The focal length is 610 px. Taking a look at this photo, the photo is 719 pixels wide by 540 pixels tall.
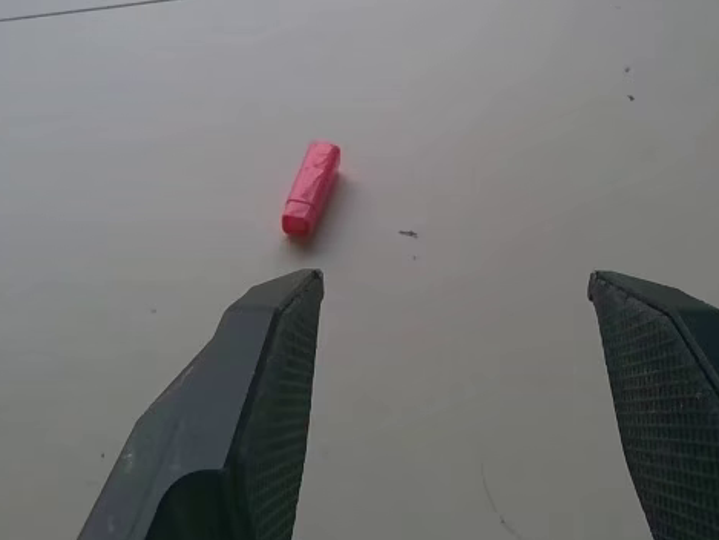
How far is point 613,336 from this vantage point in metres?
0.094

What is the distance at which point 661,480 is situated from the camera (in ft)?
0.247

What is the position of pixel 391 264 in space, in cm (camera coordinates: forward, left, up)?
(18.0, -1.0, 0.2)

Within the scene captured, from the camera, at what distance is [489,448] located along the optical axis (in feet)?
0.469

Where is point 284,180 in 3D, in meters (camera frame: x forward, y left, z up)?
(0.201, 0.024, 0.030)

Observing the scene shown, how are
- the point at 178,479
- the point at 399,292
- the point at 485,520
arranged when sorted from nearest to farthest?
the point at 178,479 → the point at 485,520 → the point at 399,292

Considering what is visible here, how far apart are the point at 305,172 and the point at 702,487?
145 millimetres

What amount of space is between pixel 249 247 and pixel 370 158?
0.174 ft

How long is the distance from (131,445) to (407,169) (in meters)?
0.154

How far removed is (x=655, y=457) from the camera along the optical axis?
77 mm

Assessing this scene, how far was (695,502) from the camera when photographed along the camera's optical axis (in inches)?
2.65

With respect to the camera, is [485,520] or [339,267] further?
[339,267]

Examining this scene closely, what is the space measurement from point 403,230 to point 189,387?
4.93 inches

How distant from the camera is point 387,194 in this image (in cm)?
19.7

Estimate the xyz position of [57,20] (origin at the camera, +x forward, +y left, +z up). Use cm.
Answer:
(24.2, 12.0, 9.9)

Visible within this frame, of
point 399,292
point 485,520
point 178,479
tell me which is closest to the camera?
point 178,479

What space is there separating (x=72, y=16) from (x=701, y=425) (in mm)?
265

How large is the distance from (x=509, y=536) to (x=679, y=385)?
75 mm

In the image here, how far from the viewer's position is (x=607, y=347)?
9.7 centimetres

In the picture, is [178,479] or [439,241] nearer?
[178,479]

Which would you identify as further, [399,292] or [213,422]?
[399,292]

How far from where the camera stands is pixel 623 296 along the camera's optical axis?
0.291 ft

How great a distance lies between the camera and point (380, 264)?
179 mm
